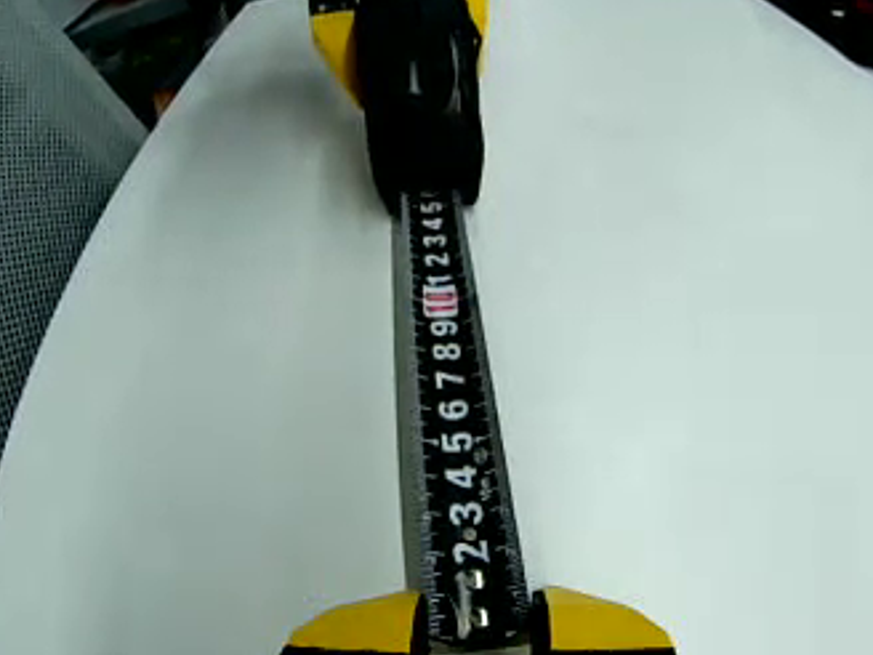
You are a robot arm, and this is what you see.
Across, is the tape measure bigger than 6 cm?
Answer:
No.
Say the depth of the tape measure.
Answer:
11.5 cm.
